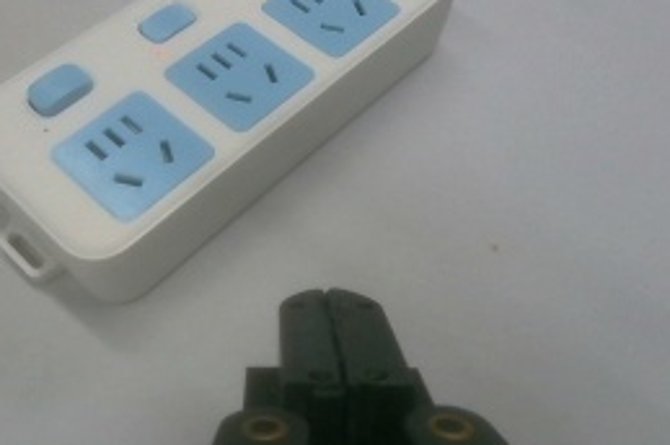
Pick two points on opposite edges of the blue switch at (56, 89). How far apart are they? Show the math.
Real span ≈ 1.9 cm
Edges: (31, 107), (85, 71)
Span in the image = sqrt((85 - 31)^2 + (107 - 71)^2) = 65 px
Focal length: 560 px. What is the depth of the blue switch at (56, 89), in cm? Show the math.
Distance = focal length * real span / span in the image = 560 * 1.9 / 65 = 16.4 cm
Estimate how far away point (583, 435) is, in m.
0.156
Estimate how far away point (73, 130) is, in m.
0.158
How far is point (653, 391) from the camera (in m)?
0.162
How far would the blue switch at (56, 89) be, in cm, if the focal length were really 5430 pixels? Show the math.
Distance = focal length * real span / span in the image = 5430 * 1.9 / 65 = 158.7 cm
